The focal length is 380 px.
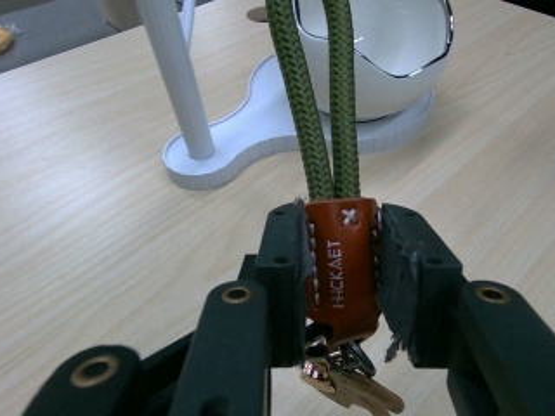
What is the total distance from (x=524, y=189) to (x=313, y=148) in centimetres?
24.9

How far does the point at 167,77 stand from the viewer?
242 millimetres

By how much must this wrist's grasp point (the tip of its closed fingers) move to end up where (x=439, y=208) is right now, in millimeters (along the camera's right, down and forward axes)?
(96, -7, 148)

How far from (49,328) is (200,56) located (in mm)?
310

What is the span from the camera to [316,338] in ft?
0.307

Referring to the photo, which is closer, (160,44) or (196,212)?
(160,44)

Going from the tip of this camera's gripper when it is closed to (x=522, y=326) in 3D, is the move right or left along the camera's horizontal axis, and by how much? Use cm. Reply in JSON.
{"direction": "right", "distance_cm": 1.9}

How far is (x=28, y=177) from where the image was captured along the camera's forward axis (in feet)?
1.024

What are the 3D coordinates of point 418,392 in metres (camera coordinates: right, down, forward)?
(0.072, 0.094, 0.185)

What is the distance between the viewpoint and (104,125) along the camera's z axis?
0.351m

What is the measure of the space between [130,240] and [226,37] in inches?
11.53

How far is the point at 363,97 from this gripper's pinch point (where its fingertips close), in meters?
0.177

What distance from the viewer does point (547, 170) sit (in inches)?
10.87

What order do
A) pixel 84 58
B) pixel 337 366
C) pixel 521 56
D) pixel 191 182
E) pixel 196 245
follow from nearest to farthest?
pixel 337 366 → pixel 196 245 → pixel 191 182 → pixel 521 56 → pixel 84 58

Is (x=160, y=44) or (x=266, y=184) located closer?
(x=160, y=44)

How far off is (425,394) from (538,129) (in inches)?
10.11

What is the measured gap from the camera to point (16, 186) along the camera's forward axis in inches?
12.05

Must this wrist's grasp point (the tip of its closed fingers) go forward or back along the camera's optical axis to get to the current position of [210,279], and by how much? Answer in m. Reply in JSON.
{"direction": "forward", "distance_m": 0.125}

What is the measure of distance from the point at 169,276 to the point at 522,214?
0.802 ft

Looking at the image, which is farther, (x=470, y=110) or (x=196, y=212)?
(x=470, y=110)

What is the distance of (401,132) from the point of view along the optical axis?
11.82 inches

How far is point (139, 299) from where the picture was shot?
0.233 metres

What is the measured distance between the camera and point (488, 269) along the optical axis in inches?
8.90

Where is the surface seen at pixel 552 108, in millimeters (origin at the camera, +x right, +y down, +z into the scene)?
(256, -93, 326)

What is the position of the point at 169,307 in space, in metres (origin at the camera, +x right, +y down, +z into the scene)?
(-0.063, 0.059, 0.228)

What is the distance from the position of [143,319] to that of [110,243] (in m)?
0.066

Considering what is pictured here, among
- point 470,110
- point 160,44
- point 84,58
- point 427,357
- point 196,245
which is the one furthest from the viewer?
point 84,58
